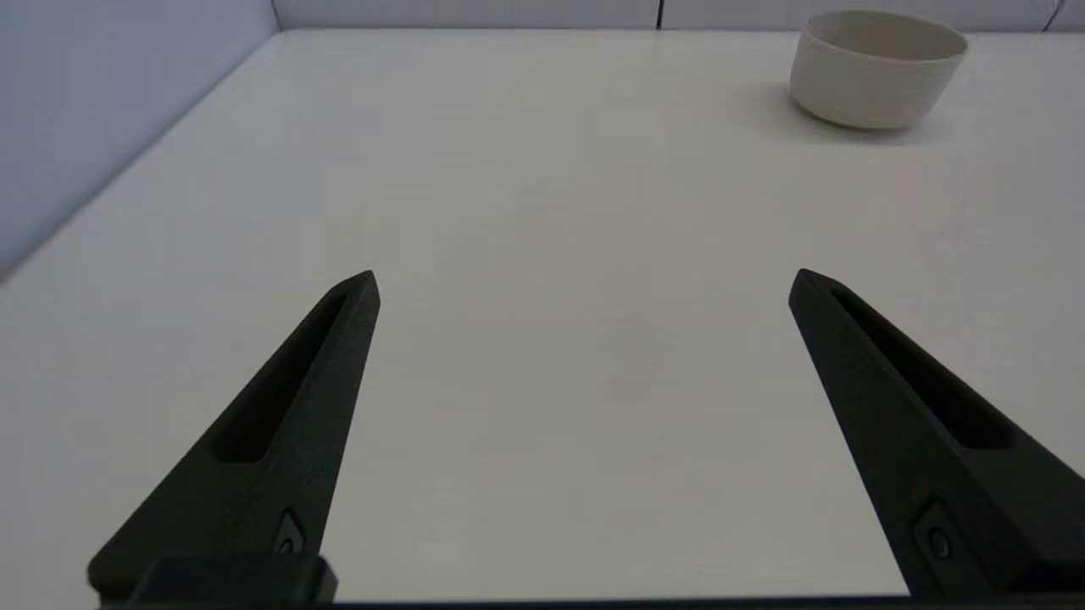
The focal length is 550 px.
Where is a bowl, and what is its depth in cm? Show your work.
Pixel: (877, 68)
Edges: (796, 52), (945, 87)
Size in pixels = √((945 − 796)² + (87 − 52)²) = 153 px
Actual size ≈ 10.5 cm
Depth = focal length × actual size / size in pixels = 550 × 10.5 / 153 = 37.7 cm
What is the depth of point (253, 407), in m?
0.081
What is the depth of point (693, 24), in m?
0.571
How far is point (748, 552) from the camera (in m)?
0.184
